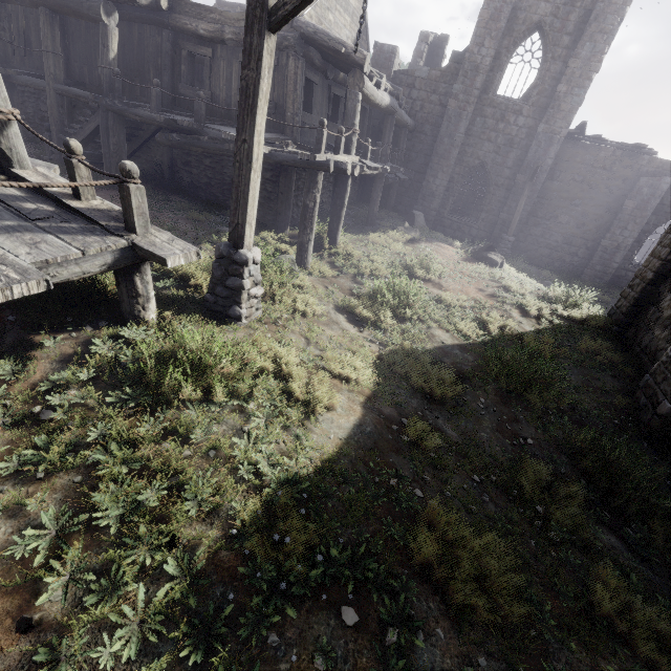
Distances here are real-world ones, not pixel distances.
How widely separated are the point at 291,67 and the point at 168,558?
39.7ft

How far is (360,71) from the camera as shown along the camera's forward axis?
9.66m

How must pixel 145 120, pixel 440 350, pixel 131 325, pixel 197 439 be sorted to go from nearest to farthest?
pixel 197 439 → pixel 131 325 → pixel 440 350 → pixel 145 120

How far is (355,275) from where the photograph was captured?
33.4 ft

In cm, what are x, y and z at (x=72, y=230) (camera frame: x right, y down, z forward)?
(-308, -123, 393)

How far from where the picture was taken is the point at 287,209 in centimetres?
1173

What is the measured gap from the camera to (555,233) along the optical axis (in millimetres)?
18609

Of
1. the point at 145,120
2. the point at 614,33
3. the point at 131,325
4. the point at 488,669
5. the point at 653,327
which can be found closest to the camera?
the point at 488,669

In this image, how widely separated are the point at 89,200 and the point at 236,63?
904cm

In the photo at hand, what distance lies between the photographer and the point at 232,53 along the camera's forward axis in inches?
414

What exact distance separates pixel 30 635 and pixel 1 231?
3.73m

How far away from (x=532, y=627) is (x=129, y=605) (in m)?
3.13

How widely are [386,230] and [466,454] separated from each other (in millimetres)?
12045

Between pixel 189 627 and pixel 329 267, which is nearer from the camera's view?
pixel 189 627

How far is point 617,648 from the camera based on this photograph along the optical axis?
284cm

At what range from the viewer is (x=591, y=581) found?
3.28 meters

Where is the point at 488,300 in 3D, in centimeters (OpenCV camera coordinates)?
(463, -107, 1018)

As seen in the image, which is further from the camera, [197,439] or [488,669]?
[197,439]

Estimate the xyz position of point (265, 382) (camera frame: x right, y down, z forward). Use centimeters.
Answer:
(-92, 62, 443)

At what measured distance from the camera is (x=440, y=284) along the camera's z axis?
1100 centimetres

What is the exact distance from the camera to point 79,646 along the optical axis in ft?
6.36

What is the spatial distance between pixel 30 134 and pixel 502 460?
21.2 m

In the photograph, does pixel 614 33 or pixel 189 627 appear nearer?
pixel 189 627
